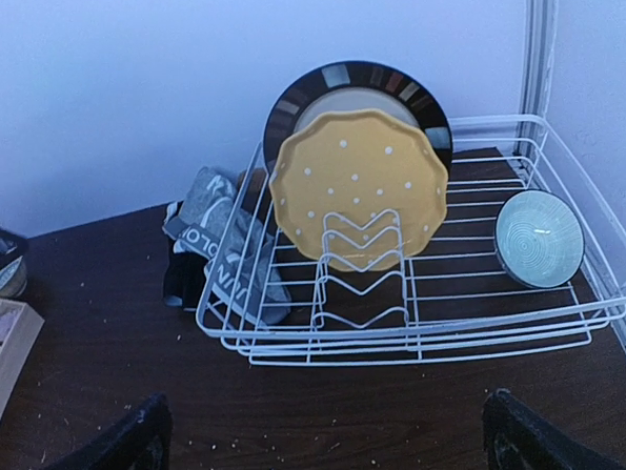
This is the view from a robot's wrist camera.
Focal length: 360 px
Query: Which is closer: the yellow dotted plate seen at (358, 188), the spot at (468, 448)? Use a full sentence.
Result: Between the yellow dotted plate seen at (358, 188) and the spot at (468, 448), the one that comes first in depth is the spot at (468, 448).
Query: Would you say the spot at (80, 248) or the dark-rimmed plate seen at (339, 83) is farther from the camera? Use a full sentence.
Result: Given the spot at (80, 248) and the dark-rimmed plate seen at (339, 83), the farther one from the lens is the spot at (80, 248).
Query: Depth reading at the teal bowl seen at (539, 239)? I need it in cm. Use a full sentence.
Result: The depth of the teal bowl seen at (539, 239) is 35.2cm.
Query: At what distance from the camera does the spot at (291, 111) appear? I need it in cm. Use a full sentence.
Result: The distance from the camera to the spot at (291, 111) is 38.8cm.
